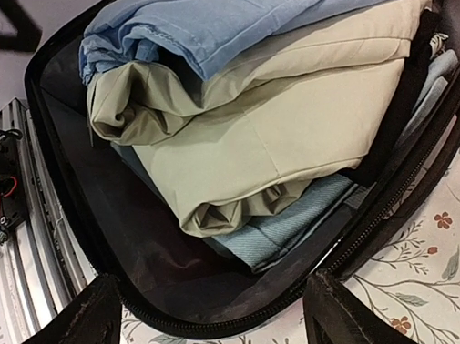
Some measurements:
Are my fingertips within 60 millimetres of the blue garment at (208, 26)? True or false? false
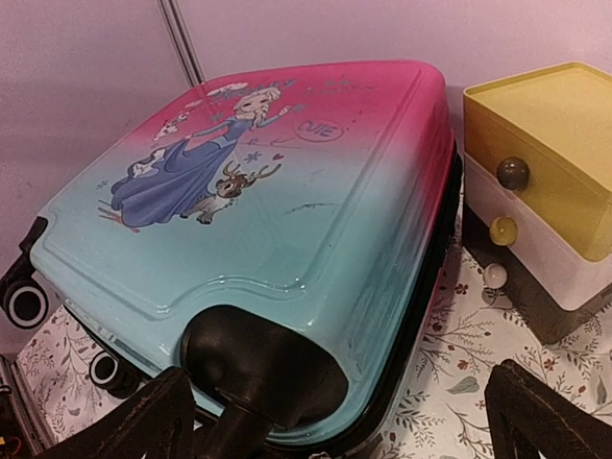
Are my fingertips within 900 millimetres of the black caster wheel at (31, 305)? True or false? true
